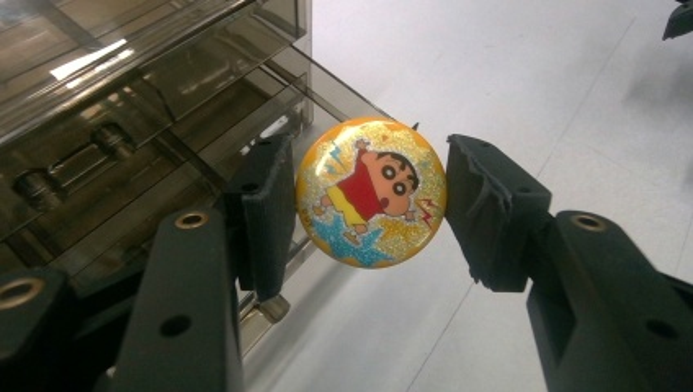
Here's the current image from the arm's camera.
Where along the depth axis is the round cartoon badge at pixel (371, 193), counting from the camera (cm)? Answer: Estimated at 9.2 centimetres.
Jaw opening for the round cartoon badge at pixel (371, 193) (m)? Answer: Something like 0.039 metres.
